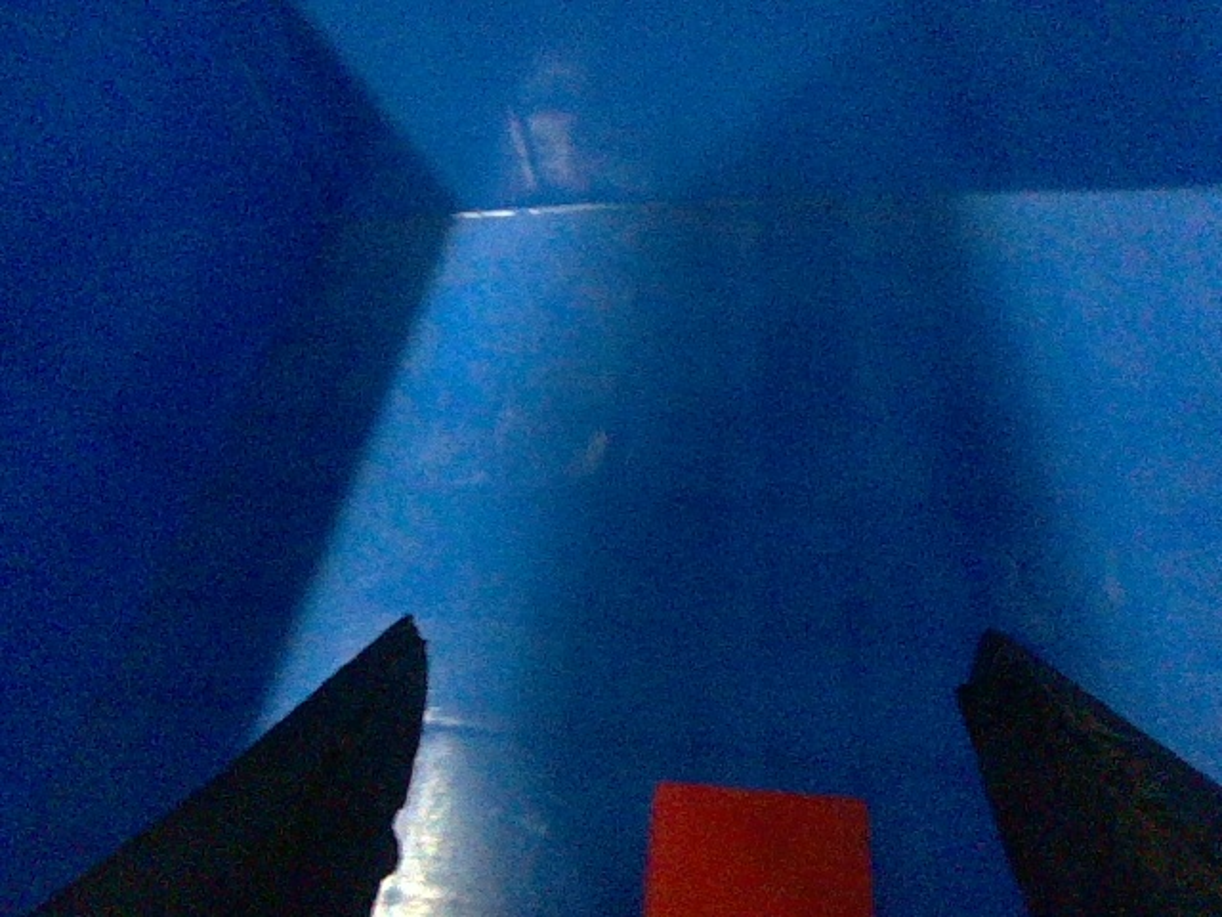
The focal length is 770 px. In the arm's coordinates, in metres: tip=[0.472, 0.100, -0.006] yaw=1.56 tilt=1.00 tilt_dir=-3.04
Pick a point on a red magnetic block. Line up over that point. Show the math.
Red magnetic block: at (732, 851)
Where the gripper would land: (734, 743)
Error right in the picture ≈ 0.002 m
Error up in the picture ≈ -0.024 m
Picture right, in the arm's axes = (cos(yaw), sin(yaw)) = (cos(1.56), sin(1.56)) = (0.011, 1.000)
Picture up, in the arm's axes = (-sin(yaw), cos(yaw)) = (-1.000, 0.011)
Move = error right × picture right + error up × picture up = 0.002 × (0.011, 1.000) + (-0.024) × (-1.000, 0.011) = (0.024, 0.002) m
New position = tip + move = (0.472, 0.100) + (0.024, 0.002) = (0.496, 0.102) m
Length of the move = √(0.024² + 0.002²) = 0.024 m
Lined up before the move (within 0.02 m)? 0.024 ≥ 0.02, so no
